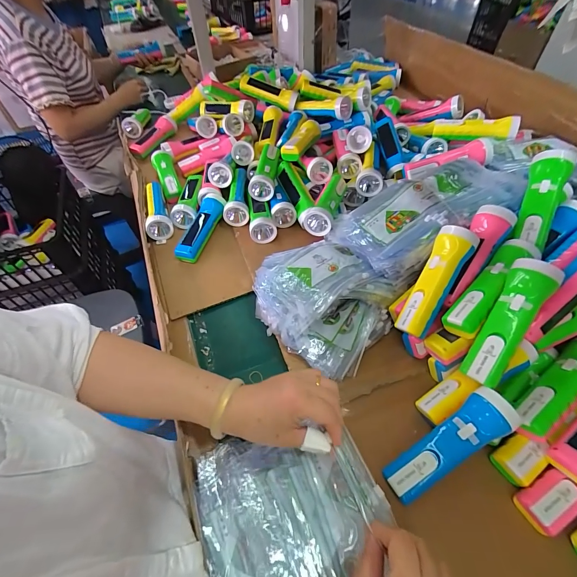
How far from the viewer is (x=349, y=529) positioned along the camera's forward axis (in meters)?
0.331

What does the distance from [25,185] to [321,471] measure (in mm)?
1307

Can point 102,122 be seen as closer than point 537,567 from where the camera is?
No

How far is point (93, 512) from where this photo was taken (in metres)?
0.222

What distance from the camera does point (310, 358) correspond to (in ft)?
1.508

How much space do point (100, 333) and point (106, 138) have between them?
1.065m

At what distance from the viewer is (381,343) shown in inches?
19.08

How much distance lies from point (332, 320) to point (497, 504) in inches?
11.79

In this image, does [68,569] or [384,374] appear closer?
[68,569]

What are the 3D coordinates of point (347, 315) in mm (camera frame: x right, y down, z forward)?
(92, 43, 488)

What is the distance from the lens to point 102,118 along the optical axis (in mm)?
1142

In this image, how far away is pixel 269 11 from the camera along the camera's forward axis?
1489 millimetres

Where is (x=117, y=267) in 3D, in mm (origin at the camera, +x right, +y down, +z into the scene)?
(-691, -84, 1258)

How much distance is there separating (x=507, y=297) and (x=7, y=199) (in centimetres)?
137.1

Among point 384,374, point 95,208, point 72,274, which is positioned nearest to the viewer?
point 384,374

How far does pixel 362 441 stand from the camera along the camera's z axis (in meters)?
0.417

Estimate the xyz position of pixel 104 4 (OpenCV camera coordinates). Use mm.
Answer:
(-1125, -1742, 1911)

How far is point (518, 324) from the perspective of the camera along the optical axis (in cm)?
37.2

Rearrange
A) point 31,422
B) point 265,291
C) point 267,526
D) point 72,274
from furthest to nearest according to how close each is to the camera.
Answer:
1. point 72,274
2. point 265,291
3. point 267,526
4. point 31,422

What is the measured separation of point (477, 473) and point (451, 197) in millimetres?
406

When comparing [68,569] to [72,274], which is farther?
[72,274]

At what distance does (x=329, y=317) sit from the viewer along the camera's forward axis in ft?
1.578

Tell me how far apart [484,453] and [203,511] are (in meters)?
0.356
